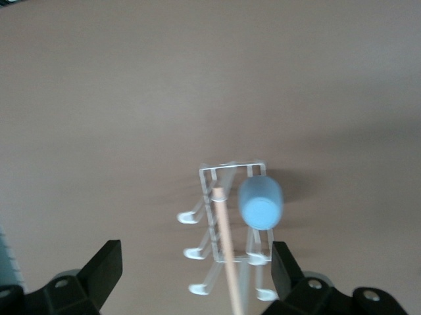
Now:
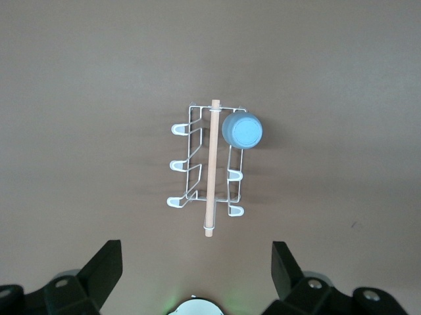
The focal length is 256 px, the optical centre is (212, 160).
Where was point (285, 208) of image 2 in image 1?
[328, 259]
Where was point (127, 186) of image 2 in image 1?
[156, 253]
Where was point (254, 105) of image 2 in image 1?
[271, 155]
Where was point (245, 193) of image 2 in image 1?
hidden
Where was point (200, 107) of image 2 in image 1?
[213, 168]
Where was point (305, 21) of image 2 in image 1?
[313, 51]
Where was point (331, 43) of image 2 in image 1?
[351, 70]
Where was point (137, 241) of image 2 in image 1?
[177, 304]
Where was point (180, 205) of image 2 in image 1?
[205, 291]
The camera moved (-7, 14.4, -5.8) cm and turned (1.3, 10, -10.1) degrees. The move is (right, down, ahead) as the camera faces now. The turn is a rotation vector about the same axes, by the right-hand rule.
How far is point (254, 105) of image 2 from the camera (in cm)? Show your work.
Match in image 1: (271, 155)
Lens distortion: small
Corrected for the turn = (271, 155) rotated by (-1.3, -10, 10.1) degrees = (225, 167)
Disparity in y = 167 − 105 = 62 px
Pixels from centre = 167 − 160 = 7 px
Depth = (focal length × move down − pixels from centre × move ahead) / disparity = (256 × 14.4 − 7 × (-5.8)) / 62 = (3686.4 − (-40.6)) / 62 = 3727 / 62 = 60.1 cm
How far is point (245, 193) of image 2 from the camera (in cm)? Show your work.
Match in image 1: hidden, so can't triangulate
Depth by eye ≈ 63.8 cm
